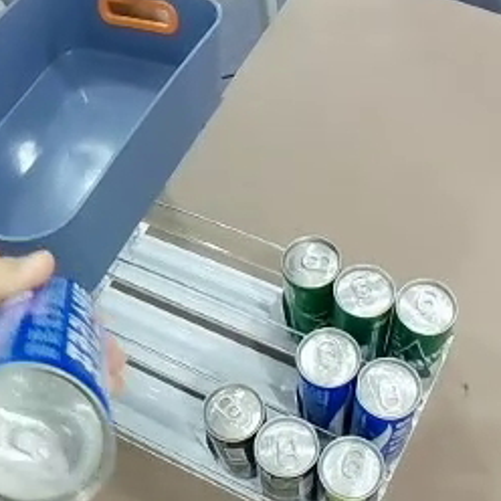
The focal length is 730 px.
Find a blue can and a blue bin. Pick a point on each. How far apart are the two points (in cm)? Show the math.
Blue can: pixel (330, 356), depth ≈ 56.8 cm
Blue bin: pixel (47, 142), depth ≈ 62.5 cm
Offset across the image ≈ 30.5 cm
Depth offset = 62.5 - 56.8 = 5.7 cm
Total distance = √(offset across the image² + depth offset²) = √(30.5² + 5.7²) = 31.0 cm
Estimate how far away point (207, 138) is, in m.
0.868
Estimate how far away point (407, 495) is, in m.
0.651
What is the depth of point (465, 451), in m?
0.655
